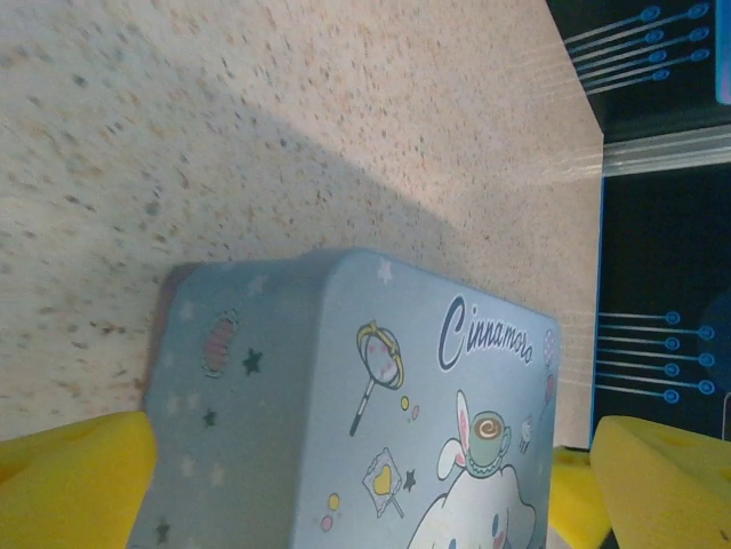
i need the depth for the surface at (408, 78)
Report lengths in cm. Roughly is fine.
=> Looks like 25 cm.
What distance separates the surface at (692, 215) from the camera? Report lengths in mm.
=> Estimated at 653 mm.
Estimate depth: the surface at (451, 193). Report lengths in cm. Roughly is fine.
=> I'd estimate 29 cm.
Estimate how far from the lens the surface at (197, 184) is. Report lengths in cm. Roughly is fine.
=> 15 cm.
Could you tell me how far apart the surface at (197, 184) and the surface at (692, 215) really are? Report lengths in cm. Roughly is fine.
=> I'd say 74 cm.
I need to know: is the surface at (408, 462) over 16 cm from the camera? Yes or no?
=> No
